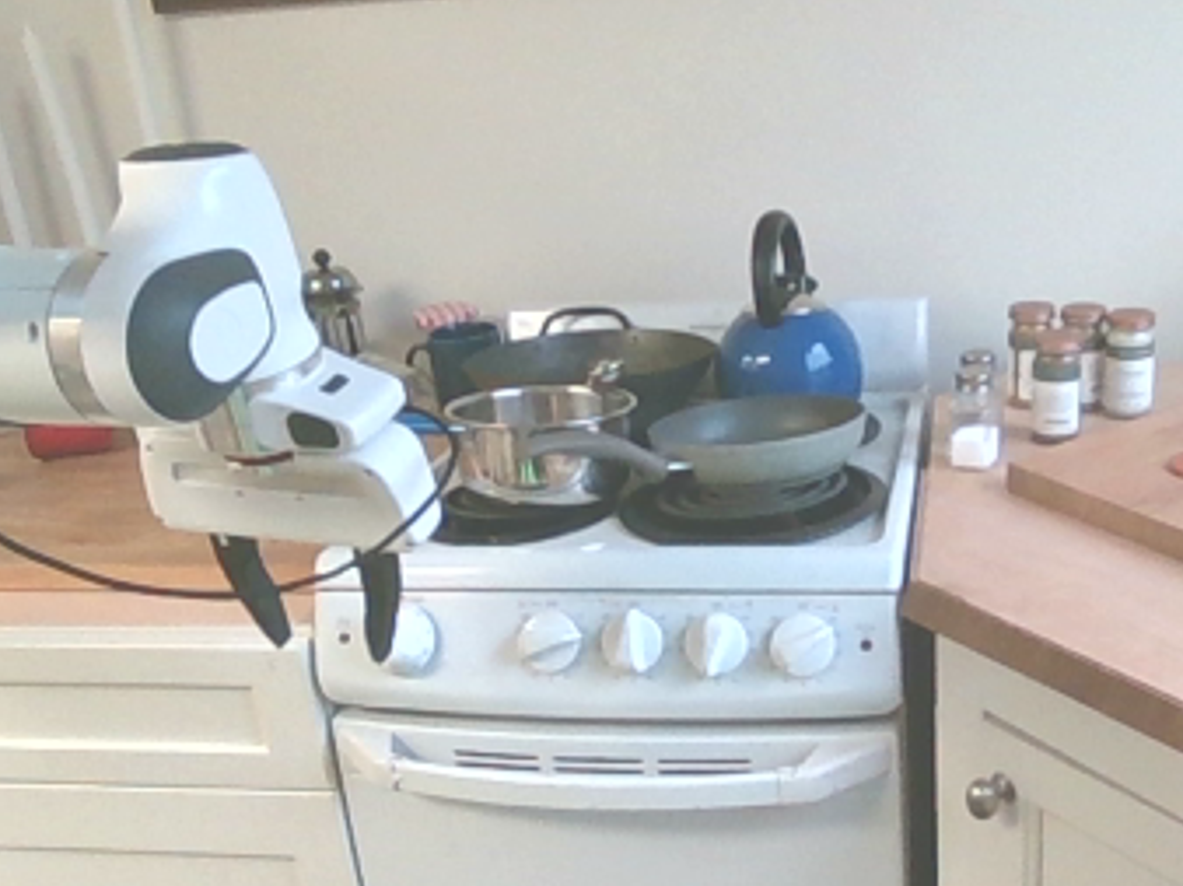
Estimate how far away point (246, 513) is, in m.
0.90
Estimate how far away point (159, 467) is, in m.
0.90
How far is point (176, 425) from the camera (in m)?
0.73
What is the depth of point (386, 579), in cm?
90.9
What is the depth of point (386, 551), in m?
0.90
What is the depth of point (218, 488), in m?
0.89
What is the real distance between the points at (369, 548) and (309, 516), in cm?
4.2
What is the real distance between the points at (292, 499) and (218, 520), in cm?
7.0
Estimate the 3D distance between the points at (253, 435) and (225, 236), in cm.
12.4
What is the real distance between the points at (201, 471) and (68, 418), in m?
0.16
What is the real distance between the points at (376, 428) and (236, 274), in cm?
12.8
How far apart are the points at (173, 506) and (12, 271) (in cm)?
22.6
